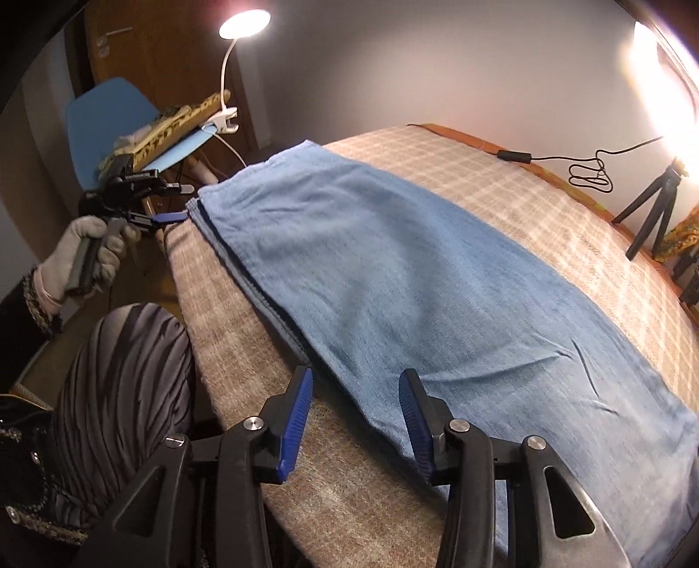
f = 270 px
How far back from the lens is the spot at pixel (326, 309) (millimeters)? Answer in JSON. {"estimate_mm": 218}
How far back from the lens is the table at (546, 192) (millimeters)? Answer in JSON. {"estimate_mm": 334}
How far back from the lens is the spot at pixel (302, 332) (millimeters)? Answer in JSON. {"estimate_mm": 206}
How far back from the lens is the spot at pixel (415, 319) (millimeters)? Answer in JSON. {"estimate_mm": 199}
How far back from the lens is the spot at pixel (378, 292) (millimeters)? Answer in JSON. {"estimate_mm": 219}
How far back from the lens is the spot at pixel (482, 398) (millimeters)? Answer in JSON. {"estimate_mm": 162}
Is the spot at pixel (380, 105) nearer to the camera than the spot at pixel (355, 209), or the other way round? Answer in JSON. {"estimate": "spot at pixel (355, 209)"}
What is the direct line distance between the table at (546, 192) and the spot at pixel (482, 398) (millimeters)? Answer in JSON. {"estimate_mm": 381}
